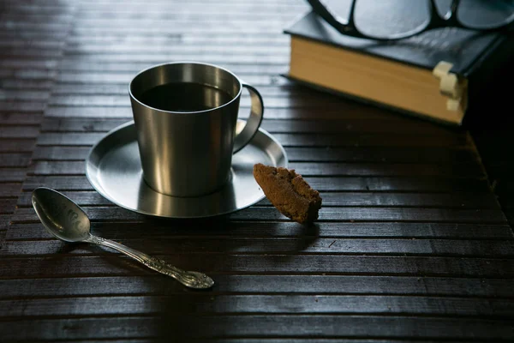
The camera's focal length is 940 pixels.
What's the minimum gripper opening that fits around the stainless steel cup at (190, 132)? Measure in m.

Maybe 0.073 m.

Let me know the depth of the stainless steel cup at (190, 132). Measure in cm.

About 57.8 cm from the camera.

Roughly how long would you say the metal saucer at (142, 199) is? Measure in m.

I'd say 0.134 m.

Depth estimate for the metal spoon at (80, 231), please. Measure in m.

That's 0.589 m.

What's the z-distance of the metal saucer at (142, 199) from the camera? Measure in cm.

About 60.7 cm.

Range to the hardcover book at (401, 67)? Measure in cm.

Maybe 71.6 cm.

